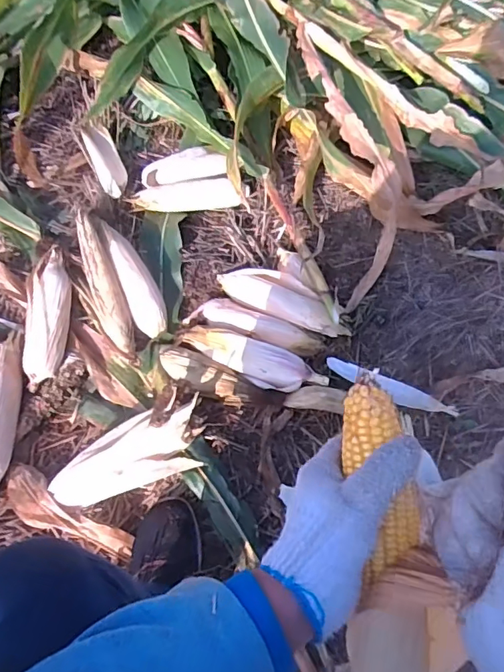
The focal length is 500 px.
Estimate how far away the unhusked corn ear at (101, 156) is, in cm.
103.8
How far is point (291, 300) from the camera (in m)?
0.881
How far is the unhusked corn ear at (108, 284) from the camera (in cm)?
88.1
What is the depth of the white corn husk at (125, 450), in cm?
77.1
